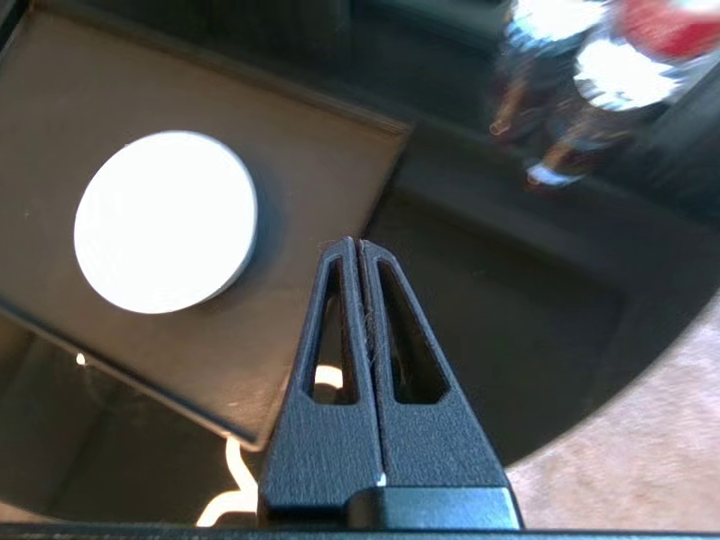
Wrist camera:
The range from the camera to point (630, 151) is 0.360 m.
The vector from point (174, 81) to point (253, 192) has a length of 0.145 m.
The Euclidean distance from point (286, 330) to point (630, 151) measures 0.277 m.
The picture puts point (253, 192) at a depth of 0.325 m.
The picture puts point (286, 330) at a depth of 0.335 m.
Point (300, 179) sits 0.361 m from the camera.
